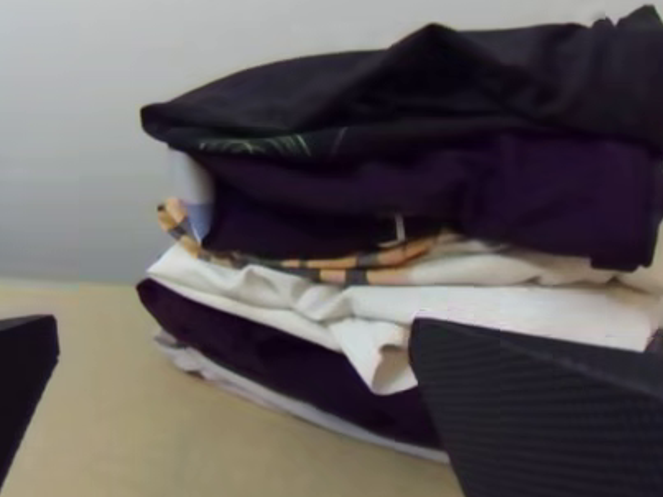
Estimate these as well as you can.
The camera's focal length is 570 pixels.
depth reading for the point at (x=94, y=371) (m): 0.394
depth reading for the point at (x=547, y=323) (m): 0.269
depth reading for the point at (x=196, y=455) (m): 0.314
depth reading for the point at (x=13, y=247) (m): 0.663
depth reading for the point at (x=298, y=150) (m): 0.294
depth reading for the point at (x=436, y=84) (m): 0.284
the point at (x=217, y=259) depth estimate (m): 0.357
